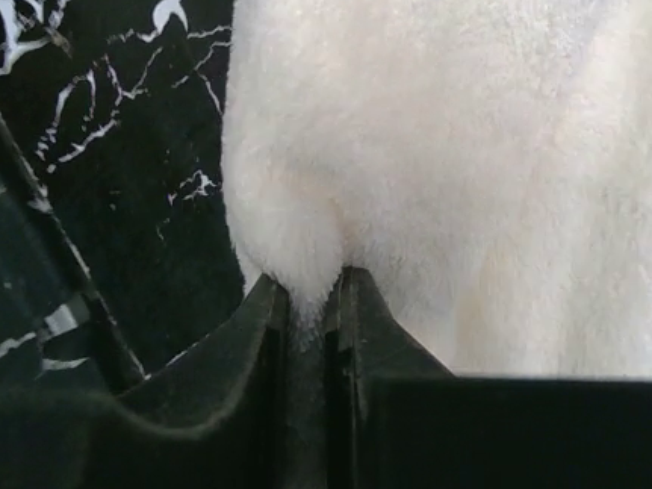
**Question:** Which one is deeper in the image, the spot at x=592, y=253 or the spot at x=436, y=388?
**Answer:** The spot at x=592, y=253

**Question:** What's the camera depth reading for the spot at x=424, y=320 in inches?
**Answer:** About 6.0 inches

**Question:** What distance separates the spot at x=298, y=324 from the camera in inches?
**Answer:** About 4.9 inches

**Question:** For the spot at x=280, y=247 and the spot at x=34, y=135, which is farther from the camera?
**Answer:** The spot at x=34, y=135

